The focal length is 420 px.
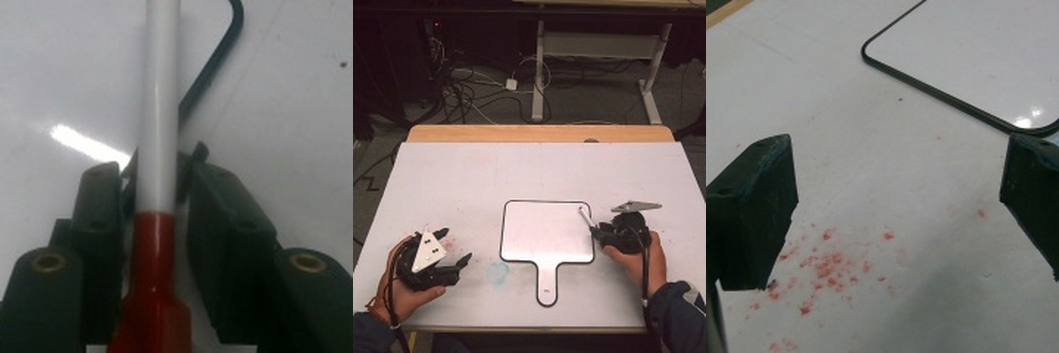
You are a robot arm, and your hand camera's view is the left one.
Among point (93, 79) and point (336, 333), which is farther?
point (93, 79)

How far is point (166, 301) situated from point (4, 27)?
0.12 meters

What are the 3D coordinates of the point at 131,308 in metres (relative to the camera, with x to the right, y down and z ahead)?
(-0.009, 0.027, 0.084)

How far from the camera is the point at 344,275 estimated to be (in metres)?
0.07

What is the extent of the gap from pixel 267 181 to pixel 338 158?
0.02m

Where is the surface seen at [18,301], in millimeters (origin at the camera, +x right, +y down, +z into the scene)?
(-23, 18, 57)

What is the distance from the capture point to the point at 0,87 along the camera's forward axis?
0.443ft

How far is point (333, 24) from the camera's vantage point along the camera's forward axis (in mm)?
148

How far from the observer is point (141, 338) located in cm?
8.0

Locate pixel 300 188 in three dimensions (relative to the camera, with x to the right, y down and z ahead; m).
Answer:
(0.033, 0.003, 0.120)

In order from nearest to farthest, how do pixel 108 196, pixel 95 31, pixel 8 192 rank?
pixel 108 196
pixel 8 192
pixel 95 31

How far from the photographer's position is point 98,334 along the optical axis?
0.07 metres

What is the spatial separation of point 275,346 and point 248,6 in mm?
122

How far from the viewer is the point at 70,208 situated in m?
0.11

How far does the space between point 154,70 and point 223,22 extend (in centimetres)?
4.8

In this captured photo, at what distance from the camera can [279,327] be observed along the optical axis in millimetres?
66

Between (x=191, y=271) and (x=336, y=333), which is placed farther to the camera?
(x=191, y=271)

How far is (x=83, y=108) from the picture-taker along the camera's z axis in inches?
5.12

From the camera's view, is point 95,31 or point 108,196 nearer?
point 108,196

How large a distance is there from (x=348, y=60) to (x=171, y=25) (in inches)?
2.34

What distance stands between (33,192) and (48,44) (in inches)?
2.28

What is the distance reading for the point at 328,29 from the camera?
147mm

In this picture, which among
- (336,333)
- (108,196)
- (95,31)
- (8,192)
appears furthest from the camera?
(95,31)
